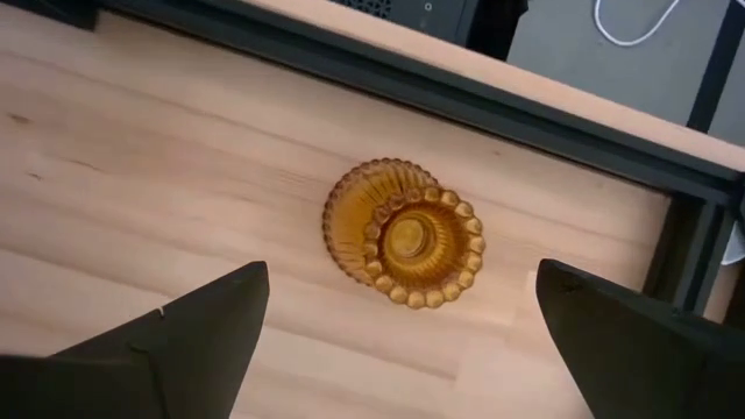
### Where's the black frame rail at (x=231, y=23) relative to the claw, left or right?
left

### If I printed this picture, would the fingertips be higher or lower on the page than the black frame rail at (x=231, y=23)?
lower

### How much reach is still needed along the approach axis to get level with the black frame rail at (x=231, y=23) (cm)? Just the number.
10.0

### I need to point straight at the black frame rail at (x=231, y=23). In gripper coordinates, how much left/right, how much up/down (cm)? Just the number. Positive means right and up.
-7.6, 7.6

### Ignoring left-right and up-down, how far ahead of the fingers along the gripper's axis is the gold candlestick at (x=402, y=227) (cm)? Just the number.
1.8

